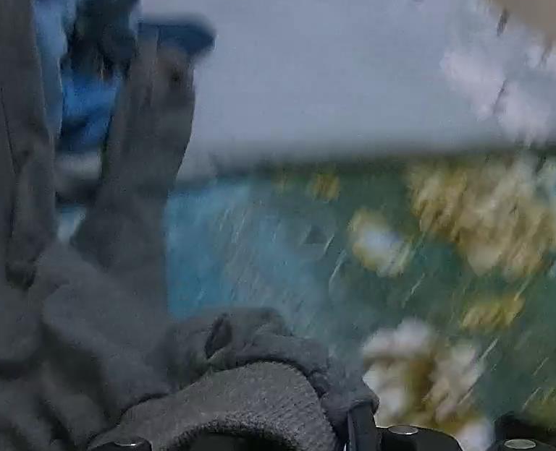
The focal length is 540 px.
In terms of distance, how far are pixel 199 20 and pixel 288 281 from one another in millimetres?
450

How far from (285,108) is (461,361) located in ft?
1.250

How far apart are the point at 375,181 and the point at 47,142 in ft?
1.456

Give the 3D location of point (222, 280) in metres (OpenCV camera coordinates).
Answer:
(-0.056, 0.055, 0.540)

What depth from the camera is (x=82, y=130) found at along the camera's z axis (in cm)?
50.0

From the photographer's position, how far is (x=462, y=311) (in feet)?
1.996

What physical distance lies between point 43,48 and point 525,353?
618mm

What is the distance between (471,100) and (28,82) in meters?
0.718

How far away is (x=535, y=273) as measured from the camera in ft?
2.304

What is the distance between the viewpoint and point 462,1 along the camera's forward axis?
1.230 meters

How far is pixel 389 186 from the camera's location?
28.51 inches

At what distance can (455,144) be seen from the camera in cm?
79.4

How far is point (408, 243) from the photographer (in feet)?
2.159

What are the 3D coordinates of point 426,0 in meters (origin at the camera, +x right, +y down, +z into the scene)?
(0.336, -0.539, 1.160)

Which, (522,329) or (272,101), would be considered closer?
(522,329)

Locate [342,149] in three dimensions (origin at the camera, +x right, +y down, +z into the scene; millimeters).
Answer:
(82, -99, 686)

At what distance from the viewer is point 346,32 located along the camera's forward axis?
2.933 feet

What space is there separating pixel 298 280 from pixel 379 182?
22.3 centimetres

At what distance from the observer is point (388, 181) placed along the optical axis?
2.391ft
